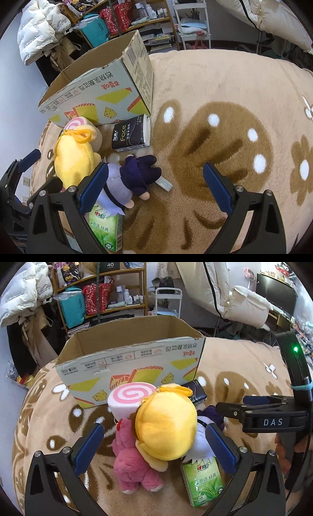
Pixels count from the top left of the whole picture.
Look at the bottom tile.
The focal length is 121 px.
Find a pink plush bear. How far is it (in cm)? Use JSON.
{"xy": [133, 461], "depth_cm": 12.7}
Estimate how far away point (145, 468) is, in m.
0.127
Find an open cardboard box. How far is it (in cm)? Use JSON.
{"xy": [129, 363], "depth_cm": 16.9}
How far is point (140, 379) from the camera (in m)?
0.200
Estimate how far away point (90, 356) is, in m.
0.138
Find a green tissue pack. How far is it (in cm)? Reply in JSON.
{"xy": [203, 483], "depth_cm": 12.0}
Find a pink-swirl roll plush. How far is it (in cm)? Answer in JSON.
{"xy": [127, 398], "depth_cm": 16.9}
